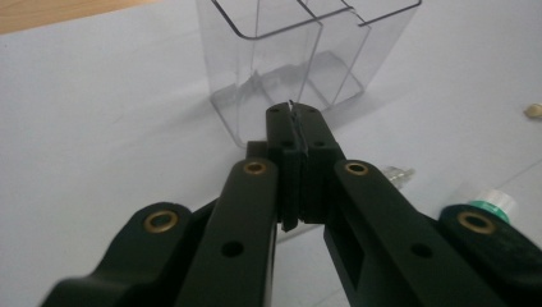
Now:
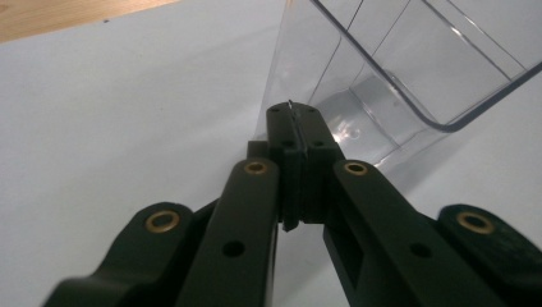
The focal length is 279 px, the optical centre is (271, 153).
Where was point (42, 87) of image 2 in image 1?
[168, 27]
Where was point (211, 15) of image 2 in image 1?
out of view
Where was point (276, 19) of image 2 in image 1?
out of view
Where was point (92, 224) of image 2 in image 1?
[200, 98]
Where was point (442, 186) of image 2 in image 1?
[429, 101]
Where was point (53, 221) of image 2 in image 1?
[179, 94]
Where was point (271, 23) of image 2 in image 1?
out of view
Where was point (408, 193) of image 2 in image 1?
[402, 103]
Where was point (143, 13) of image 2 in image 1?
out of view
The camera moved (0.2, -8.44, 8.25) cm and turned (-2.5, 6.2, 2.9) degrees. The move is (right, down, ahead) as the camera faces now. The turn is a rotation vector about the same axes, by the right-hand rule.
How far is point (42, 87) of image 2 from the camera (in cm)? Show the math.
In image 1: (168, 27)
Lens distortion: small
Without the rotation = (168, 27) rotated by (2.5, -6.2, -2.9) degrees = (122, 12)
Parallax in x = 122 - 42 = 80 px
Pixels from centre = 122 - 271 = -149 px
Depth = (focal length · move right - pixels from centre · move ahead) / parallax = (279 · 0.2 - (-149) · 8.25) / 80 = (55.8 - (-1229.25)) / 80 = 1285.05 / 80 = 16.1 cm
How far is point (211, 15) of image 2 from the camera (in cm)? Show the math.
In image 1: out of view, so can't triangulate
Estimated depth ≈ 20.4 cm
